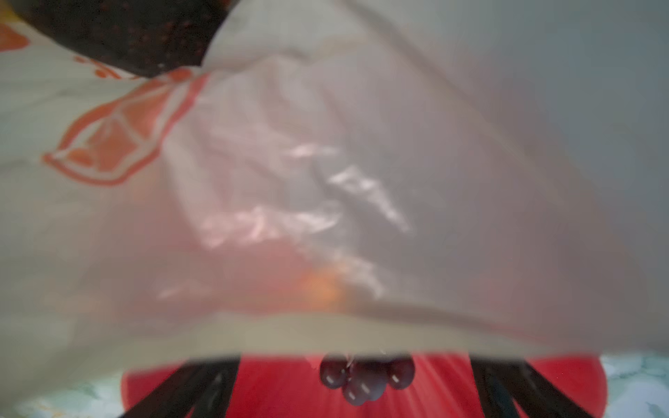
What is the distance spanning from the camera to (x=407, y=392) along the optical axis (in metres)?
0.164

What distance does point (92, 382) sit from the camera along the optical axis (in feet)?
0.601

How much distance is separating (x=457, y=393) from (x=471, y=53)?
0.642 feet

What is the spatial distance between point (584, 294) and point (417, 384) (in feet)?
0.414

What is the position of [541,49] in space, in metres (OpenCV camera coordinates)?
(0.101, -0.078, 0.125)

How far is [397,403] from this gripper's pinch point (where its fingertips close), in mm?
113

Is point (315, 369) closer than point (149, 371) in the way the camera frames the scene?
No

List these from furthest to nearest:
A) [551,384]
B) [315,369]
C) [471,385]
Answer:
[315,369] → [471,385] → [551,384]

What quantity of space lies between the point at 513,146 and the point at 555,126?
0.98 inches

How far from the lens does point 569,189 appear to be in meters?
0.142

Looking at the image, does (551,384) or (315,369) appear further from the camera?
(315,369)

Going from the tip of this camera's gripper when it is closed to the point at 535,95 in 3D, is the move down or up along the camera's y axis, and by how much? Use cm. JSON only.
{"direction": "up", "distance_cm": 10.7}

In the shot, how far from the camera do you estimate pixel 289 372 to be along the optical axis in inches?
6.64

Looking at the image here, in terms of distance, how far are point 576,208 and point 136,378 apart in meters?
0.269

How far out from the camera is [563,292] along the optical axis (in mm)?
154

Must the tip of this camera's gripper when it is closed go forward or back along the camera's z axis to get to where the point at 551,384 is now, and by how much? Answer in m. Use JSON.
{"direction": "back", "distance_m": 0.028}

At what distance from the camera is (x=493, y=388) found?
0.258 ft

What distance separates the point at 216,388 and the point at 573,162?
204mm

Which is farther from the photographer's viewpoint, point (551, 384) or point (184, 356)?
point (184, 356)

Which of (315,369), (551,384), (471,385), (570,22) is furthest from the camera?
(315,369)

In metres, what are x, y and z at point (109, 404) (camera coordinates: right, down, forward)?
(-0.197, 0.152, 0.189)

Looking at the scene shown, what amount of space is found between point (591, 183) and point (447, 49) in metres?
0.115

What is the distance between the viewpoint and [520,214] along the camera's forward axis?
14.4 centimetres

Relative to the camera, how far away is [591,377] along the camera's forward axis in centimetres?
11.4

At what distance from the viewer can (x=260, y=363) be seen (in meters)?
0.163

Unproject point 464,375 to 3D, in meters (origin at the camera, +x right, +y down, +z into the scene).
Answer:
(0.074, 0.107, 0.155)

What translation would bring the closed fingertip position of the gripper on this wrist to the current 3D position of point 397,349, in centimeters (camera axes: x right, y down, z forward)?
(2.7, 2.9, 4.1)
